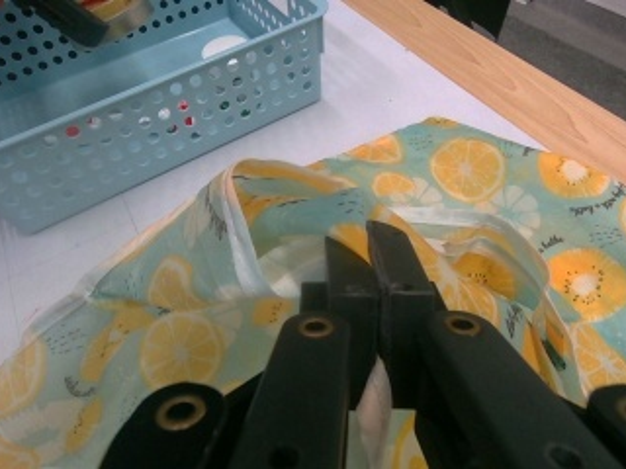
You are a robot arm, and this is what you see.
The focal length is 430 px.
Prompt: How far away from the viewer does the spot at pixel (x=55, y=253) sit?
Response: About 0.317 meters.

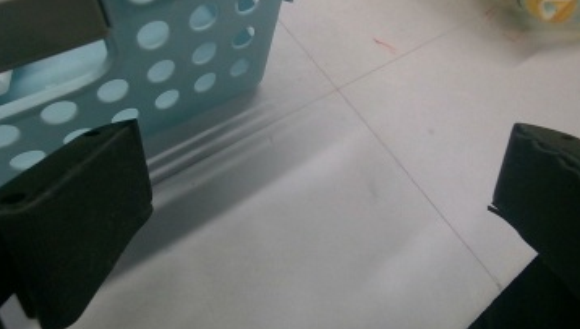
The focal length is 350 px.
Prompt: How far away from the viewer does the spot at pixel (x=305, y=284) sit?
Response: About 0.126 meters.

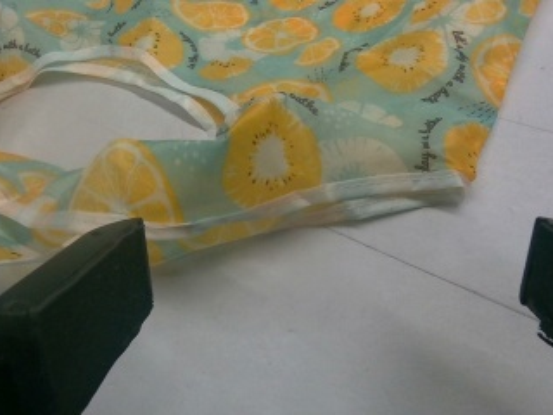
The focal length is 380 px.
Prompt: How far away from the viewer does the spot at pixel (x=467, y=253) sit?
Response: About 0.140 meters.

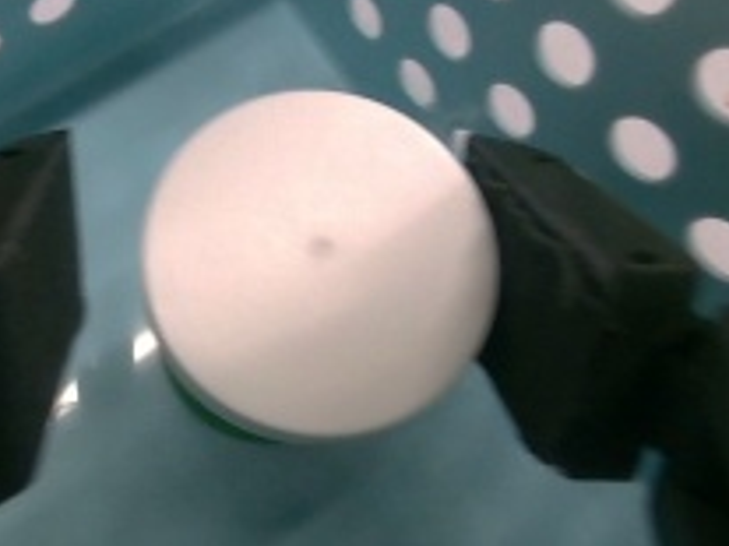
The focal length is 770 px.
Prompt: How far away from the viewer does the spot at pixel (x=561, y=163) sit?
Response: About 0.096 meters.

